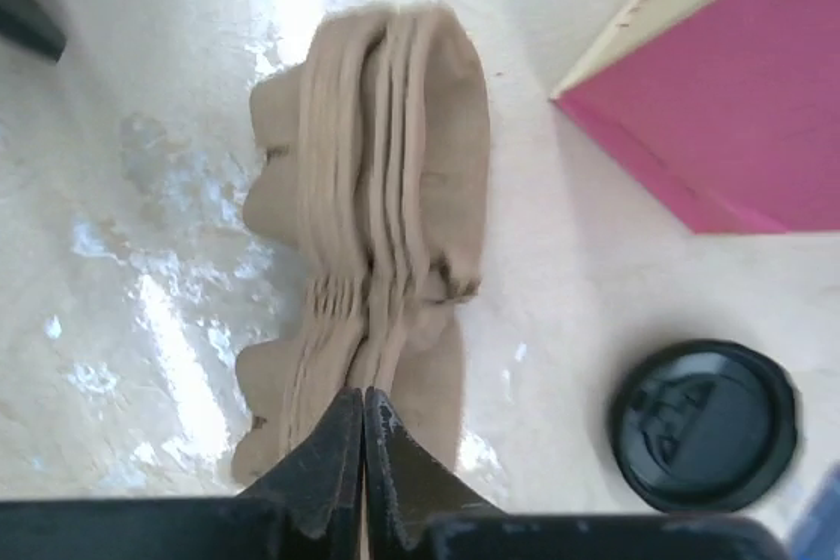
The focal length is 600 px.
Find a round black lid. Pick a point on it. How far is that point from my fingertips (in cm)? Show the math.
Where the fingertips would meet: at (363, 400), depth ≈ 14.9 cm
Round black lid: at (705, 433), depth ≈ 30.4 cm
Forward = object depth - fingertip depth = 30.4 - 14.9 = 15.5 cm
Right of the fingertips ≈ 17.5 cm
Down from the fingertips ≈ 3.6 cm
Total distance = sqrt(forward^2 + right^2 + down^2) = sqrt(15.5^2 + 17.5^2 + 3.6^2) = 23.7 cm
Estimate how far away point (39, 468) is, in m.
0.301
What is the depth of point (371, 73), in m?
0.197
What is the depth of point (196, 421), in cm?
30.4
